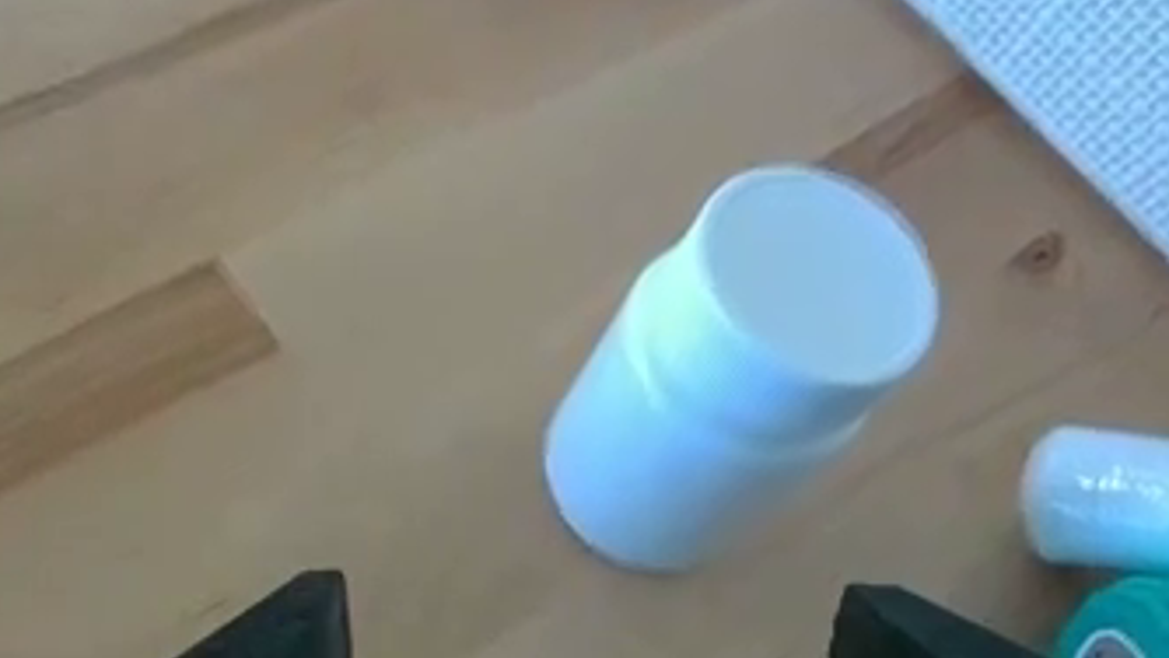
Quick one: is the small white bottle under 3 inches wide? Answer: Yes.
